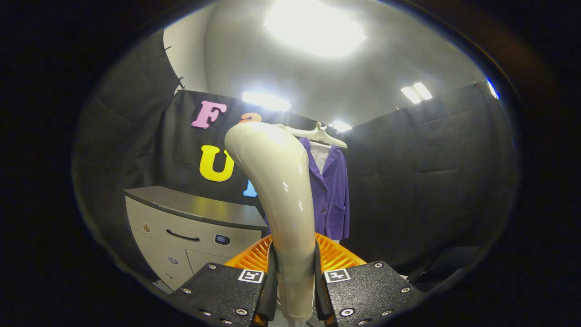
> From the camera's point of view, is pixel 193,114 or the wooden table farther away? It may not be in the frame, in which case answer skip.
skip
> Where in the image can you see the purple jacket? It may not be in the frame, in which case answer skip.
333,193
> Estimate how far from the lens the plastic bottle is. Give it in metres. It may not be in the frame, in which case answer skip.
skip
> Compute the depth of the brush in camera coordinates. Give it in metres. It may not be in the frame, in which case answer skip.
skip
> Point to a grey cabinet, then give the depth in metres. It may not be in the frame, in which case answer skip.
190,227, 0.331 meters
